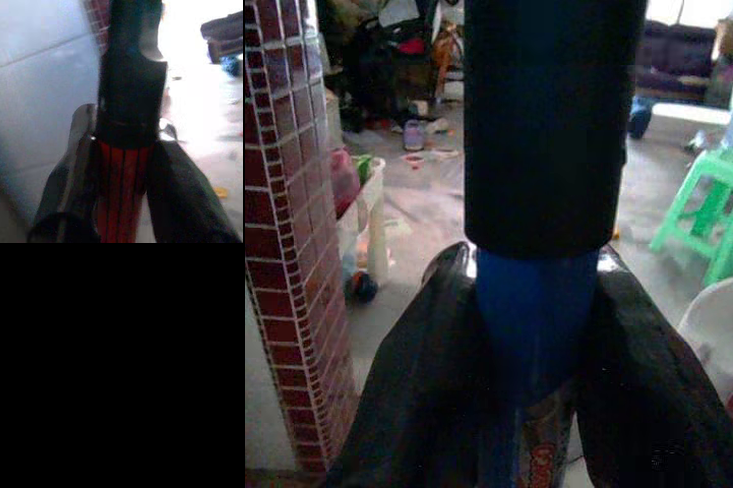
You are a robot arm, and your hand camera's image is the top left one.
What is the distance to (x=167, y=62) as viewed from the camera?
62mm

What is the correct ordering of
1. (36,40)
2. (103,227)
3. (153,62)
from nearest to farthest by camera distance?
1. (153,62)
2. (103,227)
3. (36,40)

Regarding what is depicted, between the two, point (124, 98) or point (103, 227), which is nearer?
point (124, 98)

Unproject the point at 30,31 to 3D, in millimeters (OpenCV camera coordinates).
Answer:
(-184, -182, 402)

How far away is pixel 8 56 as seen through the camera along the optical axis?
1.395ft

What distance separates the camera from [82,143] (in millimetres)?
71

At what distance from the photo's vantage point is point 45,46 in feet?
1.350

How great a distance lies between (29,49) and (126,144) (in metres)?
0.428

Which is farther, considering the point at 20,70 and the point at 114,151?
the point at 20,70

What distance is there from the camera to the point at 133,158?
0.071 metres

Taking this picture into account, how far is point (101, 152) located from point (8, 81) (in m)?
0.461

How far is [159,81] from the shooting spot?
0.201ft

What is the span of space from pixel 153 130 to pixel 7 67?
464mm

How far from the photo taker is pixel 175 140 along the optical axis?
0.077m

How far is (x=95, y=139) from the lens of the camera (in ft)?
0.238

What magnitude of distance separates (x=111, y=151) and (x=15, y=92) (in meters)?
0.462

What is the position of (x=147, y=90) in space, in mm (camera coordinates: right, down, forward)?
(7, -9, 61)

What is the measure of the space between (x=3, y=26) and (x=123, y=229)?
462 mm

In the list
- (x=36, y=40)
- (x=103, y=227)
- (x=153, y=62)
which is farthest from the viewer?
(x=36, y=40)

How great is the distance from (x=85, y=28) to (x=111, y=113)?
0.375 metres

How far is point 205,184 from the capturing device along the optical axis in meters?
0.063

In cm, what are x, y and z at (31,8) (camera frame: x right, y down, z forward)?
(-17.3, -21.8, 38.4)
